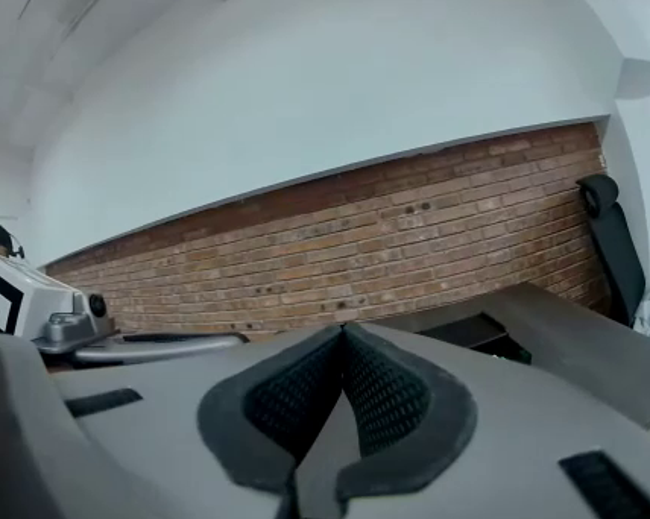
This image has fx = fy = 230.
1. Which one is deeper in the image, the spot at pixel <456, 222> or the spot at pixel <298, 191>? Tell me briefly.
The spot at pixel <298, 191> is further.
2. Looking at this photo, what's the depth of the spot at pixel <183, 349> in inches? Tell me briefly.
Roughly 5.1 inches from the viewpoint.
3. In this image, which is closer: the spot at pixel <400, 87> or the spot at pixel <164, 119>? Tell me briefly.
The nearer one is the spot at pixel <400, 87>.
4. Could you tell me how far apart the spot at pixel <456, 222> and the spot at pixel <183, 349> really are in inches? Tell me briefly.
39.6 inches
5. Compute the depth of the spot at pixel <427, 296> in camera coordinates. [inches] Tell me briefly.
37.6 inches or so.
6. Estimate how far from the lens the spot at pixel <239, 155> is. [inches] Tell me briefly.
It's roughly 36.3 inches from the lens.
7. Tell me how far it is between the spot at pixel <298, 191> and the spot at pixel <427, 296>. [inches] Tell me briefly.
Estimated: 29.3 inches.
